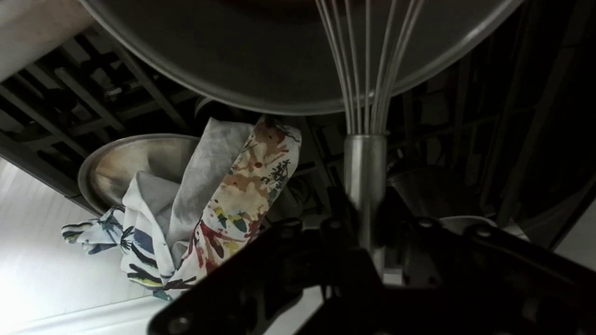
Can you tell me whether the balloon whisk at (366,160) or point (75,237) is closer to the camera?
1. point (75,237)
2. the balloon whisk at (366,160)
2. the balloon whisk at (366,160)
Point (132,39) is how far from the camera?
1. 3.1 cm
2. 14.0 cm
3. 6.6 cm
2. 14.0 cm
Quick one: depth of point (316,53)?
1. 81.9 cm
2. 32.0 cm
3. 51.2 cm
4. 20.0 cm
4. 20.0 cm
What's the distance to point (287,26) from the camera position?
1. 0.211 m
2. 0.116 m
1. 0.211 m
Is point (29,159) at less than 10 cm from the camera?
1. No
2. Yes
1. No
